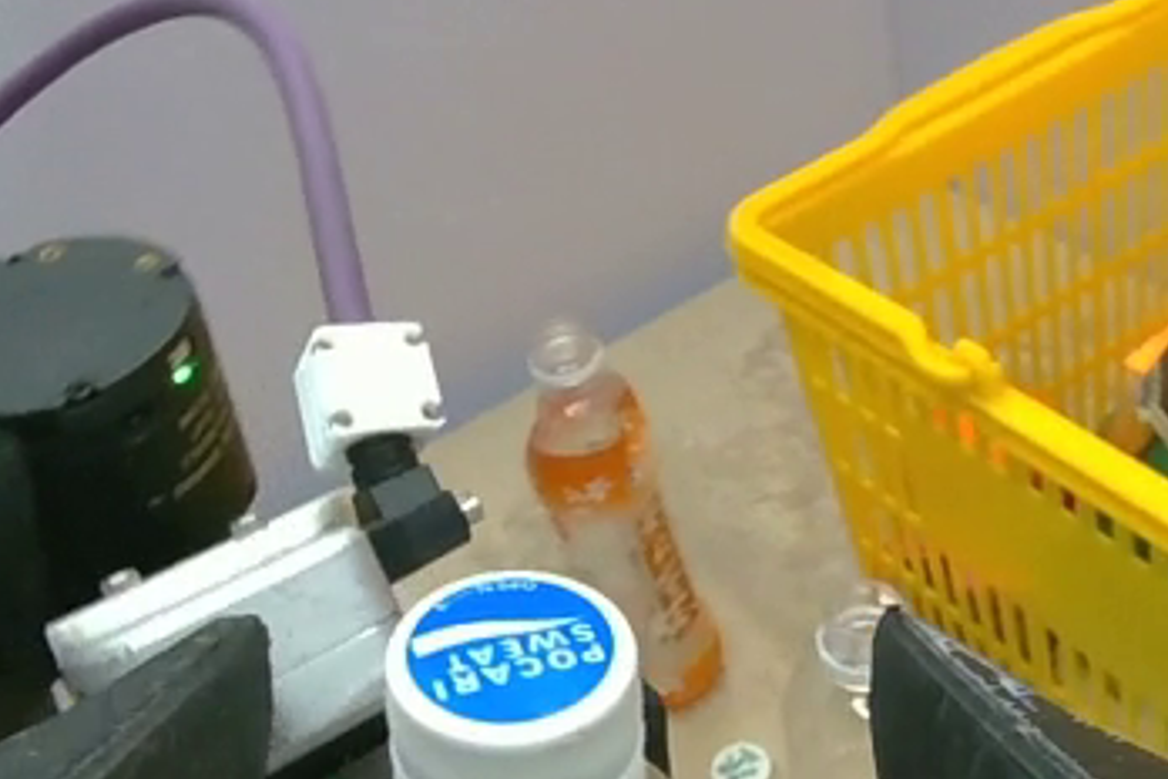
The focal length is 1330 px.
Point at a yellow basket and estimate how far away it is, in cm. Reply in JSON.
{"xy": [971, 263], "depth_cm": 61.5}
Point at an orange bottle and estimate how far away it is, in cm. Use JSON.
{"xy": [592, 461], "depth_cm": 55.8}
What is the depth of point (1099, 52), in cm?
59.8
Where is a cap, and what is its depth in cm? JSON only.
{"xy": [518, 723], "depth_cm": 14.5}
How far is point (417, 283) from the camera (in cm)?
85.0
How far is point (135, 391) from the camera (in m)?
0.23
